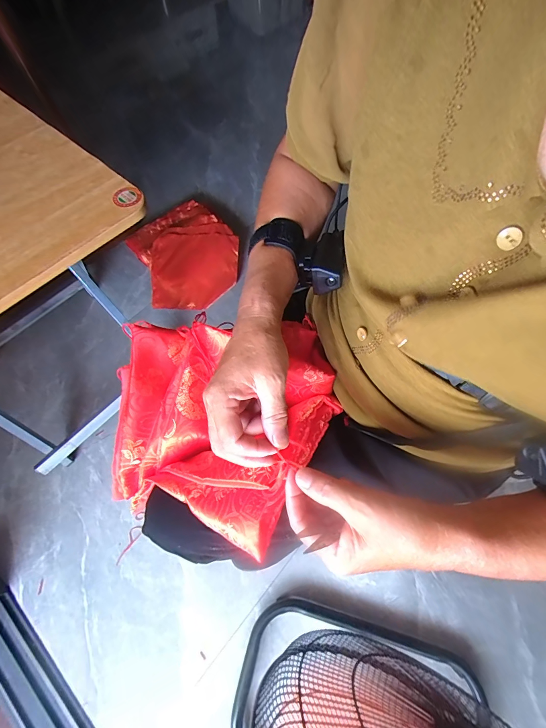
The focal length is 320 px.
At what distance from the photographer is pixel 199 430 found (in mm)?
377

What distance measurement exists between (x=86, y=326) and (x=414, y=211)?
3.156ft

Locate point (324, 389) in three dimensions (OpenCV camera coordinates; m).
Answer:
(0.058, 0.028, 0.358)

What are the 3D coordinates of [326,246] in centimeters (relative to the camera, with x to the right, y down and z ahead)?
(5.6, -12.5, 33.9)

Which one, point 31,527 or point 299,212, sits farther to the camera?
point 31,527

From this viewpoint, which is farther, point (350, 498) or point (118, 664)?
point (118, 664)

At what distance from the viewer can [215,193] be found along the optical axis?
1.081 meters

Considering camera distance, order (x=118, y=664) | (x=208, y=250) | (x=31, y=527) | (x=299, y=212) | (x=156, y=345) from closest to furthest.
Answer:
(x=299, y=212), (x=156, y=345), (x=118, y=664), (x=31, y=527), (x=208, y=250)

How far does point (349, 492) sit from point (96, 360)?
85.6 cm

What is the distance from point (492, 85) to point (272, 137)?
4.164 feet

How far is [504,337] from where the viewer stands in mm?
181

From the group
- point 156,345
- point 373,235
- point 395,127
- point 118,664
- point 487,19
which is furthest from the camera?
point 118,664

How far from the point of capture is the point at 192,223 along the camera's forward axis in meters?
0.998

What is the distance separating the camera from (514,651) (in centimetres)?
63.7

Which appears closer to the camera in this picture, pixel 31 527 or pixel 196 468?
pixel 196 468

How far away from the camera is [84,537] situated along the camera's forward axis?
2.346 ft

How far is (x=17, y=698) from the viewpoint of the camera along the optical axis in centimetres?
59.3

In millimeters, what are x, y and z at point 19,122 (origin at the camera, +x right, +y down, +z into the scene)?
(-402, -384, 507)

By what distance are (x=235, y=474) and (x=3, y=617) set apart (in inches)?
29.00

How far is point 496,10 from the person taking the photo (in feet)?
0.508

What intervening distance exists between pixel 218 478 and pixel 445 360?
0.731ft

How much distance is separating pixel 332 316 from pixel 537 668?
0.838m

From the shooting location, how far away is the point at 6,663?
61.4 centimetres
